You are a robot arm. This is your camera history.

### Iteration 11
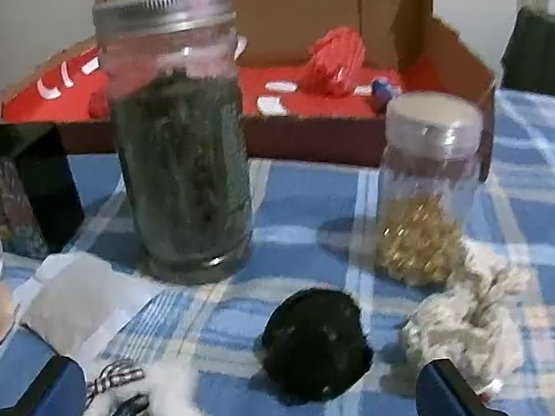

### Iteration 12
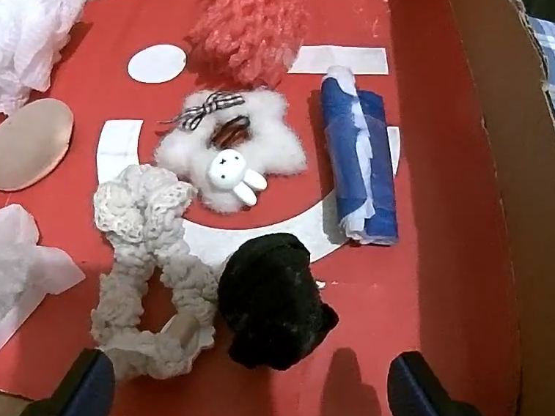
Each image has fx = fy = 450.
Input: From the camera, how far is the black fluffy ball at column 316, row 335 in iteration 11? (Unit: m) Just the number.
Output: 0.140
